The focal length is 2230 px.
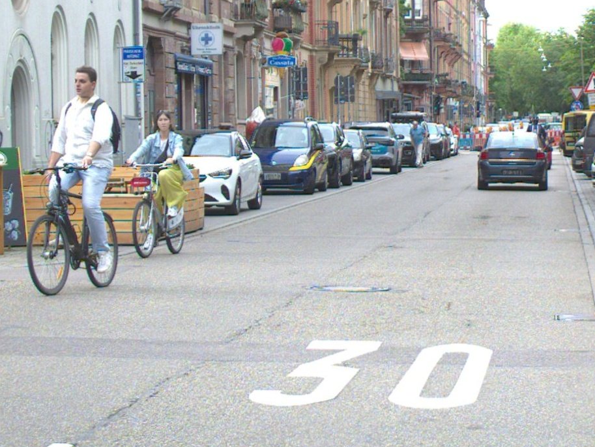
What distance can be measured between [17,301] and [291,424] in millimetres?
7872

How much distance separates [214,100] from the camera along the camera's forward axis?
57401mm

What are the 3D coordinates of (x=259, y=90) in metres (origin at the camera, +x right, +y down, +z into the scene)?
(-1.13, -3.95, 66.69)

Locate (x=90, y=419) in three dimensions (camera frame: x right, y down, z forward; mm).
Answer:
(-1093, 1025, 11805)

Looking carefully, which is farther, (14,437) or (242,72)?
(242,72)

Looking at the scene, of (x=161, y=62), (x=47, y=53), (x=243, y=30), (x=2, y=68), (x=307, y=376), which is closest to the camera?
(x=307, y=376)

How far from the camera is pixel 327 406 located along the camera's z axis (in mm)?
12368

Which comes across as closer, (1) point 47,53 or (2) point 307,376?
(2) point 307,376

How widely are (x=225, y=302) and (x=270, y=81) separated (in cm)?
4897

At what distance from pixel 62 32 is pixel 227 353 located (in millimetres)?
25721

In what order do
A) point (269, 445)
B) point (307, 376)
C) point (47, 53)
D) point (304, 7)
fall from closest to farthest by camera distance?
point (269, 445)
point (307, 376)
point (47, 53)
point (304, 7)

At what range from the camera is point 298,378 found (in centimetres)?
1380

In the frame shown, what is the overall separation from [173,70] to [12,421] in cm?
4075

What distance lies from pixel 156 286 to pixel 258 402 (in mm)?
8544

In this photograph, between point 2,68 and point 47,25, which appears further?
point 47,25

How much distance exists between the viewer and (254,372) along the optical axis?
559 inches

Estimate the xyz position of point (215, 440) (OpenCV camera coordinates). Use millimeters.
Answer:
(-401, 1054, 10950)

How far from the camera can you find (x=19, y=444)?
10732 mm

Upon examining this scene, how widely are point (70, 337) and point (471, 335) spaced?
9.94 feet

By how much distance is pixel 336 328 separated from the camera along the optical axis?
682 inches

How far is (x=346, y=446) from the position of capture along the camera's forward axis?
1083 cm

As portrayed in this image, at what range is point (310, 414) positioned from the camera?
1198cm

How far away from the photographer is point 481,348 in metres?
15.9
